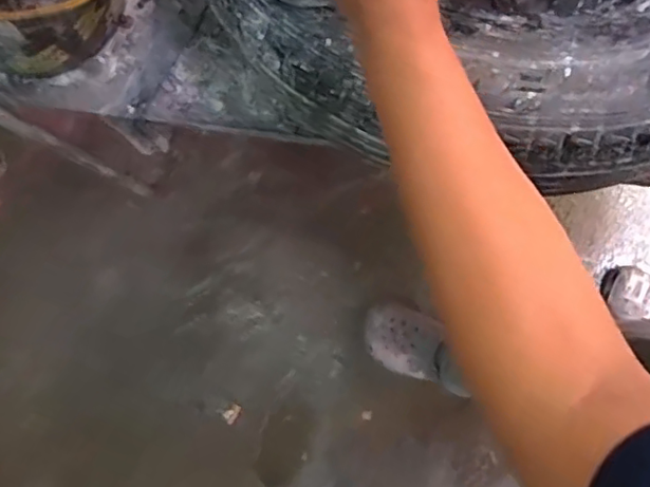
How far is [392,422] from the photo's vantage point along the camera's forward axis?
133.8 centimetres

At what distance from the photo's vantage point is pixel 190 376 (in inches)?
53.77

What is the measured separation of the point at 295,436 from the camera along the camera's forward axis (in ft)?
4.39

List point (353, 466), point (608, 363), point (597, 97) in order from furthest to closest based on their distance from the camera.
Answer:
point (353, 466)
point (597, 97)
point (608, 363)

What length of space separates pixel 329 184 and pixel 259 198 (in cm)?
15.4

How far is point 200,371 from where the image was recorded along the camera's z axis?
1.37 m

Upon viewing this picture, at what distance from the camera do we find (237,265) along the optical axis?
1.40 m

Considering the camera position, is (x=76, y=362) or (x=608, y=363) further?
(x=76, y=362)

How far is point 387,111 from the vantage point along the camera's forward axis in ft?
1.23

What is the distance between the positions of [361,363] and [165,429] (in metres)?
0.42

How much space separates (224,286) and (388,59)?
1.08 metres

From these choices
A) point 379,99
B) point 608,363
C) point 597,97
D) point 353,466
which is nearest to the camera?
point 608,363

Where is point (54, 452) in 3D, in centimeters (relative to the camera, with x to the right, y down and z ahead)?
(-58.2, 44.2, 148.5)

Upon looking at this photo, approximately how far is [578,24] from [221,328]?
42.13 inches

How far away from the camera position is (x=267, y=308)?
4.548ft

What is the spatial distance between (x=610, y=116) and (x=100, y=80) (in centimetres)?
55.2

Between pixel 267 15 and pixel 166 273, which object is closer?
pixel 267 15

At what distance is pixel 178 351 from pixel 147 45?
0.80 metres

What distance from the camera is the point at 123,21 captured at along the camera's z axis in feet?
2.39

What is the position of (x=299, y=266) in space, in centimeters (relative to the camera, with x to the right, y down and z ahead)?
(-5.2, 4.4, 138.2)

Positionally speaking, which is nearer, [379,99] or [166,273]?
[379,99]

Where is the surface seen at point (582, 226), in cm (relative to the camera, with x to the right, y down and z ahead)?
(55.4, -3.9, 131.7)

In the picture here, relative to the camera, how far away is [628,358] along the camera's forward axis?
32.7 centimetres
